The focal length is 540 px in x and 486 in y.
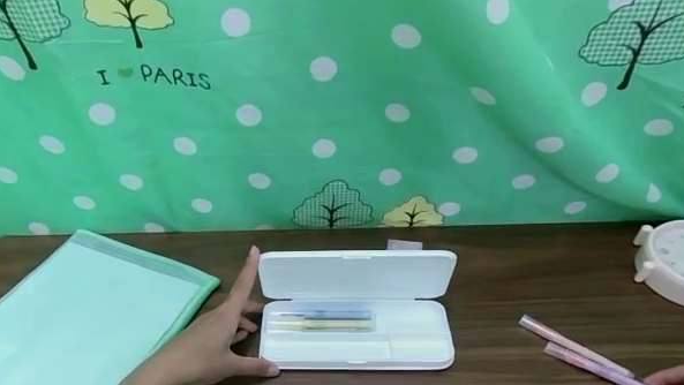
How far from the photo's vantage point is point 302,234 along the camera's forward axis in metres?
0.725

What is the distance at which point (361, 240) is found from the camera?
2.327 ft

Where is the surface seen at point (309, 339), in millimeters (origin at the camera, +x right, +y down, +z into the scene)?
(-34, 175, 558)

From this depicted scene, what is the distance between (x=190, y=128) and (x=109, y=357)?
0.295 metres

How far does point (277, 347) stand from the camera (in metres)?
0.545

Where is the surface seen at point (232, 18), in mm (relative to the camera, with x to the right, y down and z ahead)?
(-100, -172, 511)

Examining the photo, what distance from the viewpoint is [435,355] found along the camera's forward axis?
544mm

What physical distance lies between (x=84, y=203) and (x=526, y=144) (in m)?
0.536

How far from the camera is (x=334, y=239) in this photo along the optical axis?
72.1cm

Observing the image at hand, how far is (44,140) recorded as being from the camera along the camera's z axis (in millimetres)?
600

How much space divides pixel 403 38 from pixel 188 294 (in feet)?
1.239

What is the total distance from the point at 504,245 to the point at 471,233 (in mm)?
45

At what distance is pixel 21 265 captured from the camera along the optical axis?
2.108 feet

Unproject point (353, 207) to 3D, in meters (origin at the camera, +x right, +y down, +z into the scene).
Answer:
(0.015, 0.022, 0.695)

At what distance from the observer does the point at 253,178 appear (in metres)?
0.646

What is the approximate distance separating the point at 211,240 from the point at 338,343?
0.262 meters

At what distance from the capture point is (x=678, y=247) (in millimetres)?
654
